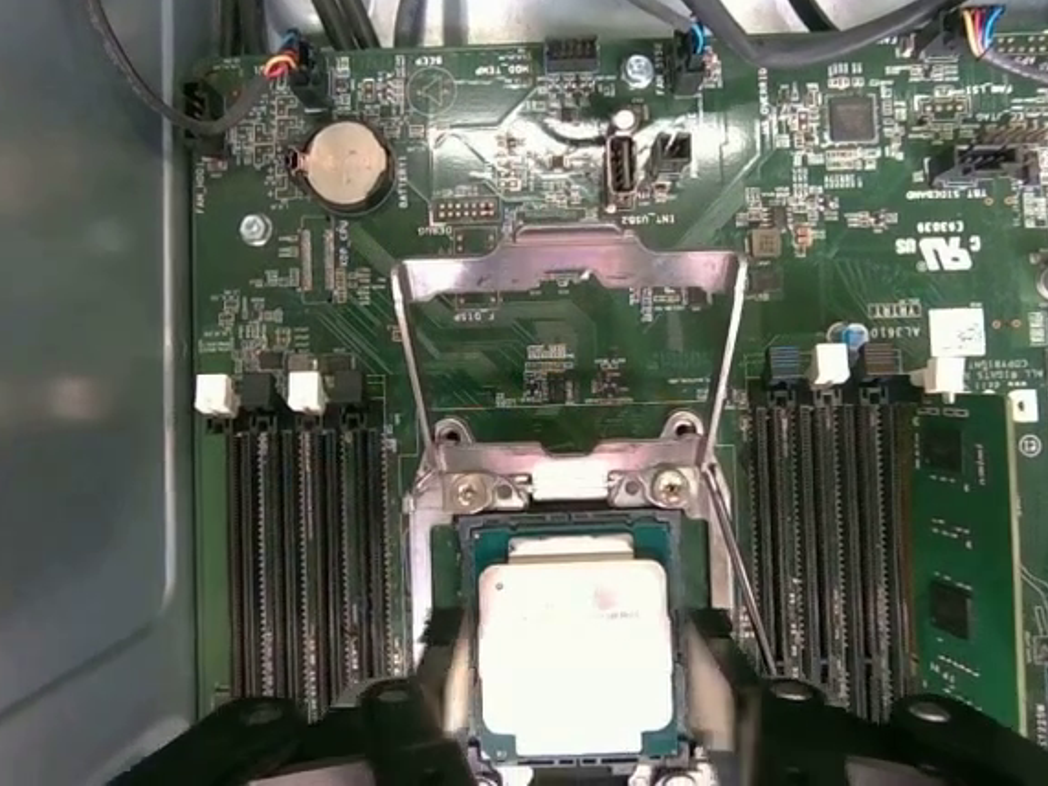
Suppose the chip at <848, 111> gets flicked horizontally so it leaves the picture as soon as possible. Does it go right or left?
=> right
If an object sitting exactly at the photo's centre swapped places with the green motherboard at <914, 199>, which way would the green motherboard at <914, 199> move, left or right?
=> left
